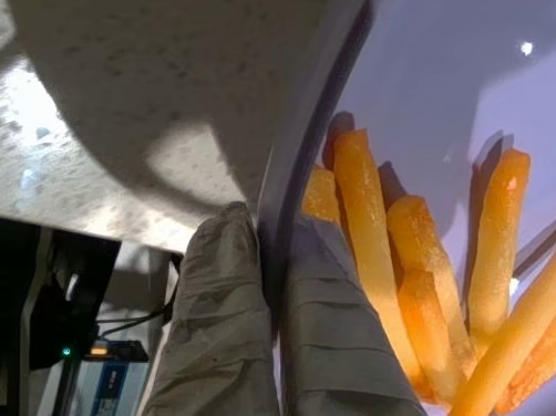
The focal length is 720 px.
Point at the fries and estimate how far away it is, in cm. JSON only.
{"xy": [483, 281], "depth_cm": 17.0}
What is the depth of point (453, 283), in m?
0.159
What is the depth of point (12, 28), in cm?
18.9
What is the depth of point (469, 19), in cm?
13.8
